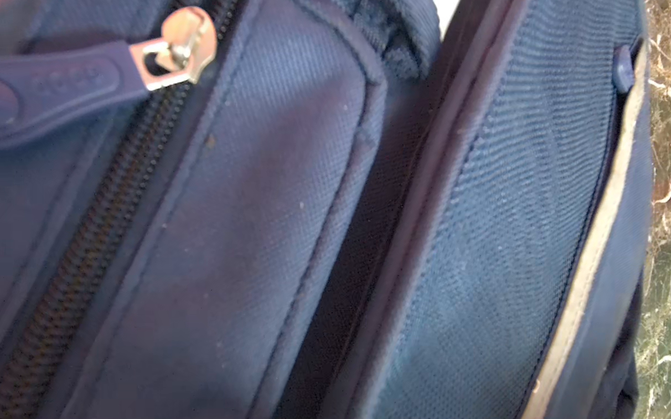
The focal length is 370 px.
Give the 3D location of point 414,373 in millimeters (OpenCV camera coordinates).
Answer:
(21, 41, 96)

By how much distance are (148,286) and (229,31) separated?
0.173 ft

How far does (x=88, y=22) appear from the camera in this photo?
77mm

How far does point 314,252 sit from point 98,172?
46 mm

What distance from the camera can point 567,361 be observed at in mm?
136

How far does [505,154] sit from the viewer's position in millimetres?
99

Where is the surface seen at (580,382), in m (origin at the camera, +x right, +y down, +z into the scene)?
(0.101, 0.067, 0.147)

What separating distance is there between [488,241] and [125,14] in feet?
0.318

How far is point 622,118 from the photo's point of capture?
0.492 ft

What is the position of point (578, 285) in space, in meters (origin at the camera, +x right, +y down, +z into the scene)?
(0.091, 0.027, 0.136)

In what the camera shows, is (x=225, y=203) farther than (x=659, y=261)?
No

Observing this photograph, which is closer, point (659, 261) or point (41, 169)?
point (41, 169)

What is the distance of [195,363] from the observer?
3.20 inches

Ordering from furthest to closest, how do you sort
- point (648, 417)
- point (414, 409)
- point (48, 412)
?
point (648, 417), point (414, 409), point (48, 412)

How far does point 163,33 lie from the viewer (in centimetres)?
7.8

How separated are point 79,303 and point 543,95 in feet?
0.417

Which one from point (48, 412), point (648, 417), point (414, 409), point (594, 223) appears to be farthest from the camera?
point (648, 417)

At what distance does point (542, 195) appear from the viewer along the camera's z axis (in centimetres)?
11.8

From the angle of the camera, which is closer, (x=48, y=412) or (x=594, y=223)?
(x=48, y=412)

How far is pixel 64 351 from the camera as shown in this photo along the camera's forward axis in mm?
72

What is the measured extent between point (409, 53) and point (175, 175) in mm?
63

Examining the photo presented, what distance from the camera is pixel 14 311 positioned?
0.070 meters

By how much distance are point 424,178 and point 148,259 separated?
62mm
